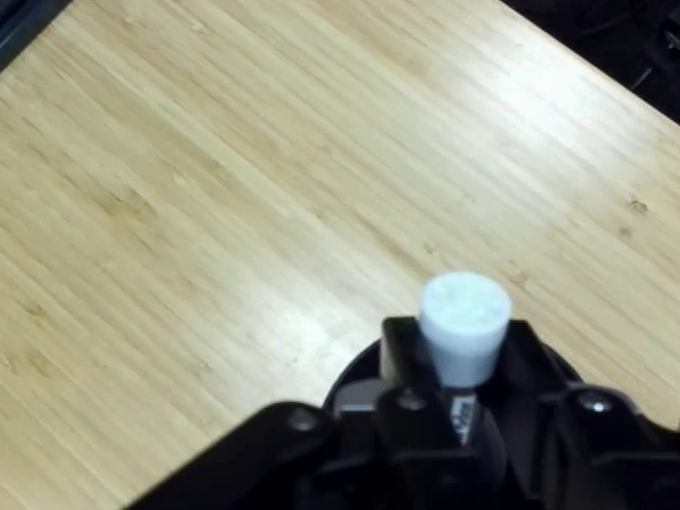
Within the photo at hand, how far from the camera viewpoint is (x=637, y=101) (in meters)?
0.369

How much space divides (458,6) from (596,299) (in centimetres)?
15.9

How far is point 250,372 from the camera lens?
35.1 cm

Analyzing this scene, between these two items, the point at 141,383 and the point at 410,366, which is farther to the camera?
the point at 141,383

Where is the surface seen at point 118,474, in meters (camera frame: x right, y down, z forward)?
(-0.101, 0.100, 0.344)

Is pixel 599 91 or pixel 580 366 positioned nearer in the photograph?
pixel 580 366

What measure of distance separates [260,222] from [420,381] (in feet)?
0.782

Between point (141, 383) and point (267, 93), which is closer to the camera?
point (141, 383)

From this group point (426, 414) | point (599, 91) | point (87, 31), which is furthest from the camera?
point (87, 31)

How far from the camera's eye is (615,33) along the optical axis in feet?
3.891

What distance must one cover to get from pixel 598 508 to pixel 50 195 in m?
0.329

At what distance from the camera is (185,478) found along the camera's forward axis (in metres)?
0.105

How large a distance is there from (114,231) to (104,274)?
2.1cm

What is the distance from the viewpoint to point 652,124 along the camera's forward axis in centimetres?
36.6

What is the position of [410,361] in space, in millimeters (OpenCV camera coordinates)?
(13, 20, 145)

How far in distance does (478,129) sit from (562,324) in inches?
3.96

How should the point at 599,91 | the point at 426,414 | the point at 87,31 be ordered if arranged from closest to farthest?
1. the point at 426,414
2. the point at 599,91
3. the point at 87,31

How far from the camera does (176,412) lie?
1.143 feet

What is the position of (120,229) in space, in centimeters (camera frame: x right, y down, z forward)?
(-10.7, -1.2, 37.0)

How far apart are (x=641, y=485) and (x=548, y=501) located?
0.041 m

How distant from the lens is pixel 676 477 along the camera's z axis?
0.329ft

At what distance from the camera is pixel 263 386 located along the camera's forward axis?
0.349 meters

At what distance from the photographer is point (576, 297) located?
1.143ft
